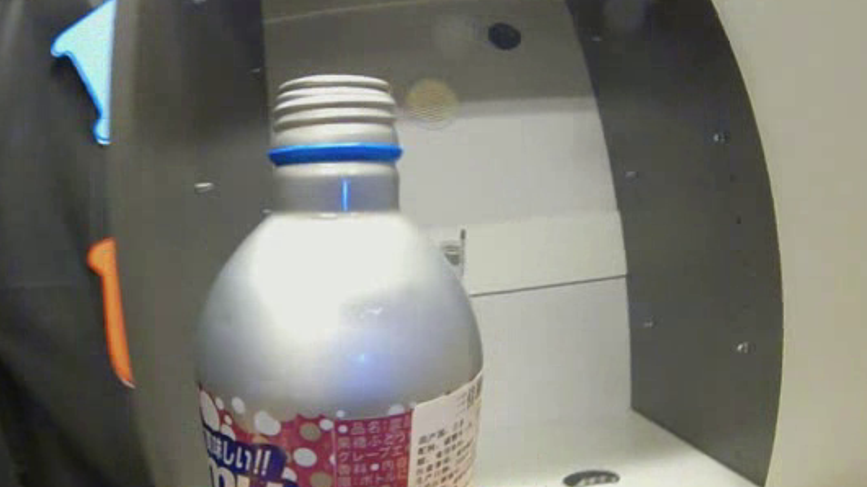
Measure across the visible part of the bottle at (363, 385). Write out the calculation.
Physical size ≈ 5.3 cm
Edge pixels: (200, 385), (480, 385)
Size in pixels = 480 − 200 = 280 px
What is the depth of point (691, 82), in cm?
28.0
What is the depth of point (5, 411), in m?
0.72
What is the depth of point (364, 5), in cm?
49.6
